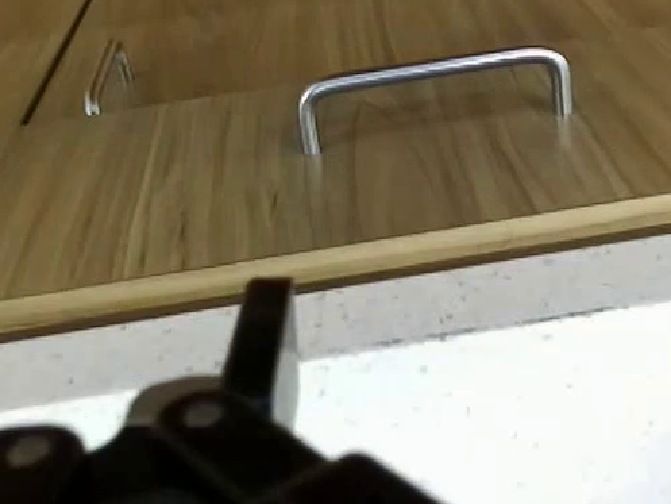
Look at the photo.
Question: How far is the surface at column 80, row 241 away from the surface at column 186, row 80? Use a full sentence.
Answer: The segment joining the surface at column 80, row 241 and the surface at column 186, row 80 has a length of 26.7 cm.

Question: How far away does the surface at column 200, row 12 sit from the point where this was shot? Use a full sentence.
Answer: The surface at column 200, row 12 is at a depth of 71.4 cm.

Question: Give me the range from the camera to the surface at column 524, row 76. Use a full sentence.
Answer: Along the camera's viewing axis, the surface at column 524, row 76 is 42.9 cm out.

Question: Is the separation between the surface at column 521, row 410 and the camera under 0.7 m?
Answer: yes

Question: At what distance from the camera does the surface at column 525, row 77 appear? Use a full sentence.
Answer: From the viewpoint of this photo, the surface at column 525, row 77 is 42.9 cm away.

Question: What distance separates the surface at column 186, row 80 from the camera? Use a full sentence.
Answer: From the viewpoint of this photo, the surface at column 186, row 80 is 60.7 cm away.

